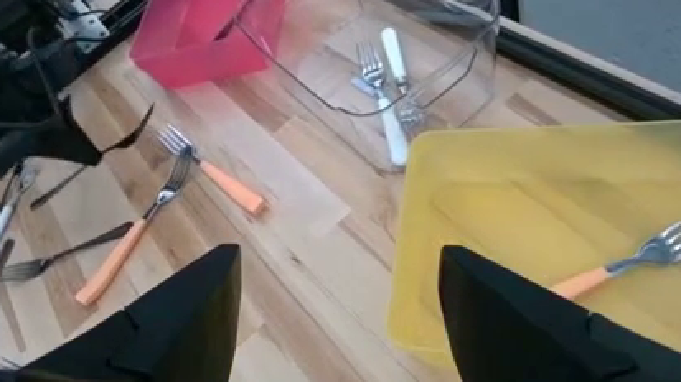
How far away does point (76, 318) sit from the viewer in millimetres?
547

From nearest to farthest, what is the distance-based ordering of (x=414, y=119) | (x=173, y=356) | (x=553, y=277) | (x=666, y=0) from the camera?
(x=173, y=356), (x=553, y=277), (x=414, y=119), (x=666, y=0)

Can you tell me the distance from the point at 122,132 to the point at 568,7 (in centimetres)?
148.3

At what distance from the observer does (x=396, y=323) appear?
404 mm

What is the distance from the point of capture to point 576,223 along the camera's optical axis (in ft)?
1.47

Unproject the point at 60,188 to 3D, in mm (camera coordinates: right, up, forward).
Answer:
(-367, 3, 668)

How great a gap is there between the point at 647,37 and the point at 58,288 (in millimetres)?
1601

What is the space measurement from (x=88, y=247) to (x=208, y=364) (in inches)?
22.96

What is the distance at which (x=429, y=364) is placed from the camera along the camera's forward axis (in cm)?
42.5

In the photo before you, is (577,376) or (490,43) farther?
(490,43)

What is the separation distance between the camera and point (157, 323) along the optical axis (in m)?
0.07

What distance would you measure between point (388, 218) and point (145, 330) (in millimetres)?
443

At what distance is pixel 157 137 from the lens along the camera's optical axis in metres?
0.66

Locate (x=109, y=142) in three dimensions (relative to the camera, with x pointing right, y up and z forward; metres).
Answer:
(-0.309, 0.065, 0.687)

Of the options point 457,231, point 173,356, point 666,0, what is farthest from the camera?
point 666,0

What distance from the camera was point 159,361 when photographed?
61 millimetres

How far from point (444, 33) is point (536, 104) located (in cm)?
14.5

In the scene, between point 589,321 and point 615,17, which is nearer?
point 589,321

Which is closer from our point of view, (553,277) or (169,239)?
(553,277)

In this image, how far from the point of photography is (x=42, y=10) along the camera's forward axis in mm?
704

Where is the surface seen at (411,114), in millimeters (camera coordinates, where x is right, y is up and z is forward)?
(72, 79, 559)

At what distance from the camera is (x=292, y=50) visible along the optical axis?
2.214 feet
